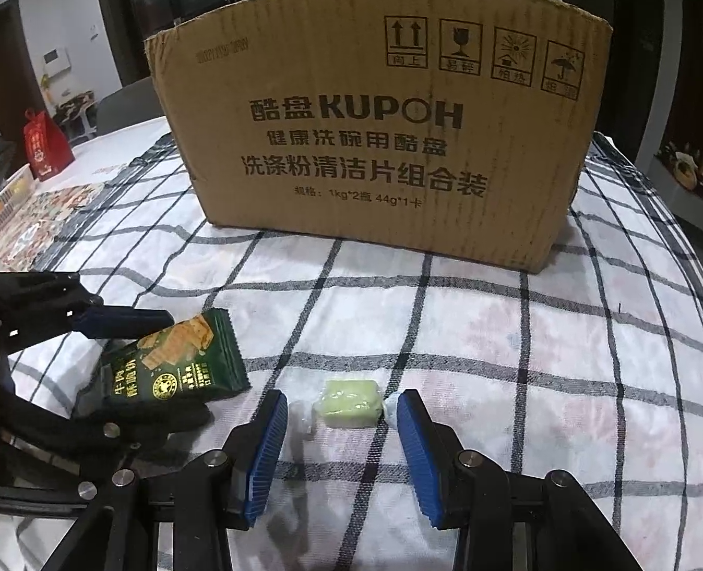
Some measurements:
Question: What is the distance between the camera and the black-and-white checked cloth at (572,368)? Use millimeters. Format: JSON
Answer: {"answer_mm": 131}

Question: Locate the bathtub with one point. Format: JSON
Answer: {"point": null}

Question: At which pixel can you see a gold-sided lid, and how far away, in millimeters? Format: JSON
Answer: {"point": null, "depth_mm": null}

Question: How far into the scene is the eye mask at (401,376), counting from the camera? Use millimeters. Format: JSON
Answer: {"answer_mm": null}

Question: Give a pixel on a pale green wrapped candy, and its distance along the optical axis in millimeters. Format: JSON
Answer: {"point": [350, 402], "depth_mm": 123}

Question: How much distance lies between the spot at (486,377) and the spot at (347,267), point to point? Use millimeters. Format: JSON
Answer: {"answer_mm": 98}

